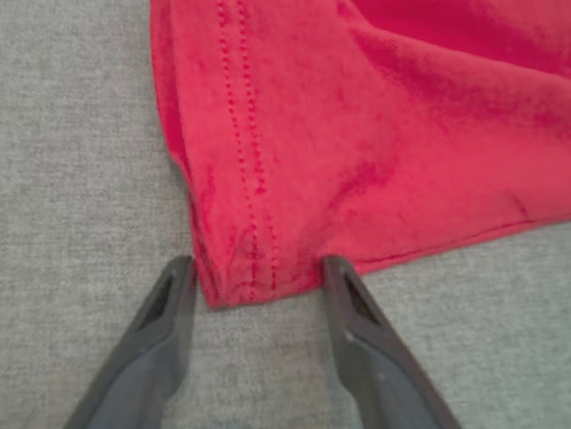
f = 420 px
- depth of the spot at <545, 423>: 10.6 centimeters.
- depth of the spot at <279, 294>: 10.1 centimeters.
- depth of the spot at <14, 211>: 9.7 centimeters.
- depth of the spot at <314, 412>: 9.3 centimeters.
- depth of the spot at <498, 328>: 11.4 centimeters.
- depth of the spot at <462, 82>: 12.9 centimeters.
